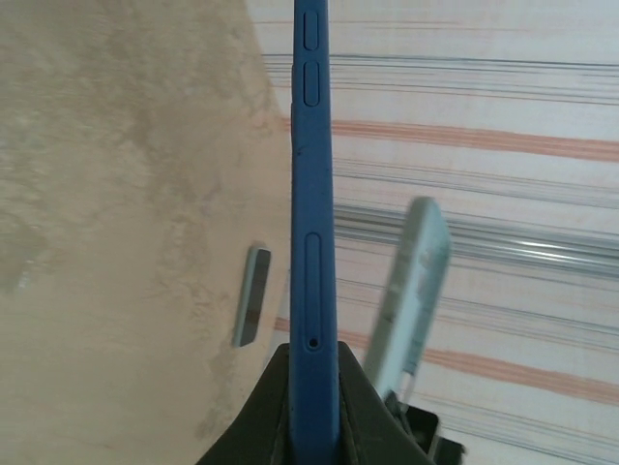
<question>Could you estimate how far point x=356, y=286 is from the camera?</question>
<answer>approximately 80.9 cm</answer>
<question>Camera distance of point x=465, y=324?</question>
<answer>approximately 74.5 cm</answer>
<question>I need to know which of point x=15, y=329 and point x=104, y=369 is farther from the camera.</question>
<answer>point x=104, y=369</answer>
